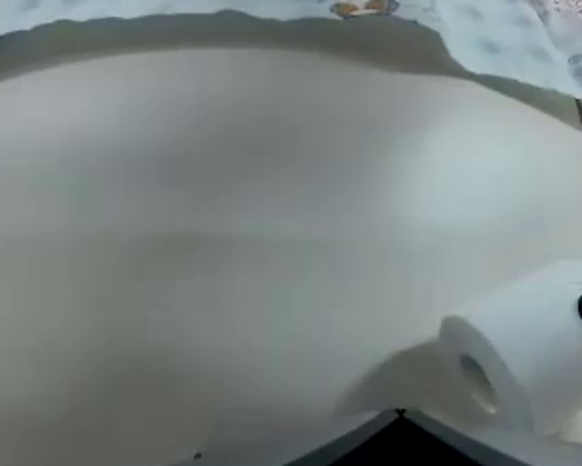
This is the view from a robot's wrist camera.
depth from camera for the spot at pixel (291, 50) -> ~279 millimeters
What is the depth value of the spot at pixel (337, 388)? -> ~188 millimeters
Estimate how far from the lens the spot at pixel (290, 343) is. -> ~200 millimeters
